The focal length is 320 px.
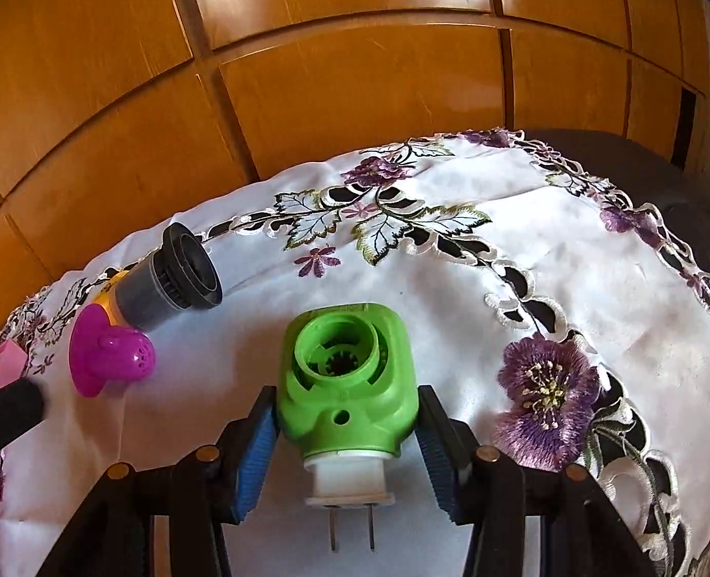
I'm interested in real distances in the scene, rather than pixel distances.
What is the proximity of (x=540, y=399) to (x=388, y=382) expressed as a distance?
0.068 m

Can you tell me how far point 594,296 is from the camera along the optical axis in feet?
0.449

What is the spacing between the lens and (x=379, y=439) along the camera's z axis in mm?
85

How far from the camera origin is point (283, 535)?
0.285 feet

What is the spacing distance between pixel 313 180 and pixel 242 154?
0.439 feet

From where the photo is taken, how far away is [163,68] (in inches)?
9.46

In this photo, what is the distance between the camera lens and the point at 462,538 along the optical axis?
0.251 feet

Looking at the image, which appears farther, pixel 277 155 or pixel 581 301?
pixel 277 155

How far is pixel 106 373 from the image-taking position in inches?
5.14

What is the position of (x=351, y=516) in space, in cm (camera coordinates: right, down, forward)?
(-0.1, 8.0, 9.0)

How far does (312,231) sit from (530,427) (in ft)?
0.601

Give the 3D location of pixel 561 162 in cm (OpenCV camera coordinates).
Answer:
(21.0, -13.2, 25.3)

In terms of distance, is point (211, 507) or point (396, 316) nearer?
point (211, 507)

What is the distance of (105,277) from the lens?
0.235 meters

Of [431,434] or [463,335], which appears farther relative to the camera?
[463,335]

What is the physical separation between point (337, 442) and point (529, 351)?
0.296 ft

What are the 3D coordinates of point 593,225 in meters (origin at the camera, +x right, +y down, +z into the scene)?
(0.174, -0.049, 0.179)

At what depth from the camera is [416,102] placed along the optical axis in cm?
35.2

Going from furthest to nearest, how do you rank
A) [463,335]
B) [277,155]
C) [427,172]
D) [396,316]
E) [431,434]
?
[277,155]
[427,172]
[463,335]
[396,316]
[431,434]

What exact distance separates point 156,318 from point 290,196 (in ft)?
0.515

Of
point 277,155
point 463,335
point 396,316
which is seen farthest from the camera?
point 277,155

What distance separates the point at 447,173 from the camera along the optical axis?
25.1 centimetres

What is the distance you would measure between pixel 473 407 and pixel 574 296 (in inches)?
3.47
